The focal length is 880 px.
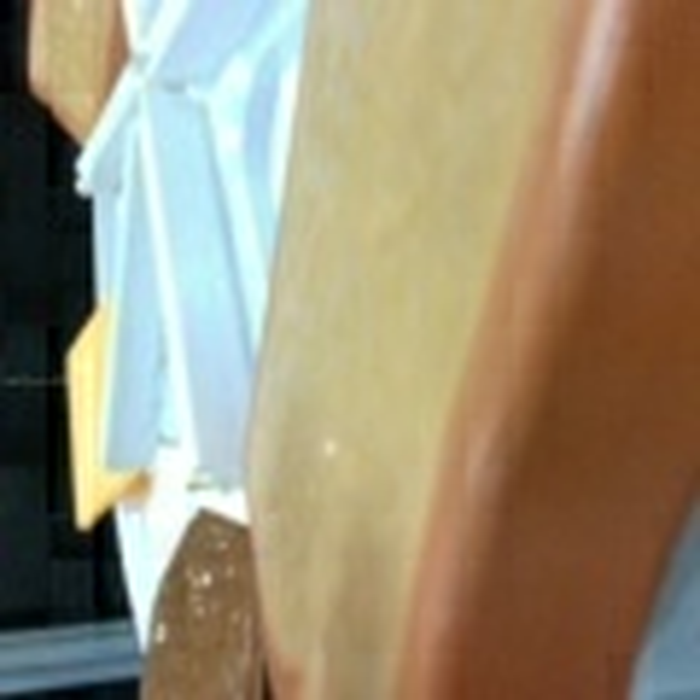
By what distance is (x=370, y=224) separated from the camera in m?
0.066

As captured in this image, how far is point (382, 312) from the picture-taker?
61 mm

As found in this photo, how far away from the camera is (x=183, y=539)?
0.625 ft

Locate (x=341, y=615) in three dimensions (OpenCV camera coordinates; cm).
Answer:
(-0.3, 1.7, 6.4)

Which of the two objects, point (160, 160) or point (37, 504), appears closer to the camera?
point (160, 160)

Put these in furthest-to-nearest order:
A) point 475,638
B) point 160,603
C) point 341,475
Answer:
point 160,603 → point 341,475 → point 475,638

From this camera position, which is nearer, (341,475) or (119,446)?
(341,475)

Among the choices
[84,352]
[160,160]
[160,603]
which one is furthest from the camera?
[84,352]

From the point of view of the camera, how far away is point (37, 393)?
641 millimetres

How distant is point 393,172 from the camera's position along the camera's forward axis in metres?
0.061

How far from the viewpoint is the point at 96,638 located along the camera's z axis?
510 mm

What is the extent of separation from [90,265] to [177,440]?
46.5 centimetres

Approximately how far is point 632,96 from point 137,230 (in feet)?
0.524

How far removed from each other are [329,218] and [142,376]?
12.5cm

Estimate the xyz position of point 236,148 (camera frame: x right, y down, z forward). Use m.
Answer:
(-0.025, -0.041, 0.157)

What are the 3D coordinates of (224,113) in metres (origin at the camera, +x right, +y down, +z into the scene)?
(-0.028, -0.048, 0.160)

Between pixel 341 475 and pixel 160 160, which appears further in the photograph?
pixel 160 160

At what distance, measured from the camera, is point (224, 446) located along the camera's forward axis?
128 millimetres

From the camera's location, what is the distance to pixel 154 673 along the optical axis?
19.2 cm

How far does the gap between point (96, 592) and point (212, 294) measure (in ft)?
1.937

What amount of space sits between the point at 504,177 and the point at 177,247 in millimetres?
111

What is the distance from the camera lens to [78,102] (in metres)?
0.267

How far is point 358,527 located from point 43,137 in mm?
599
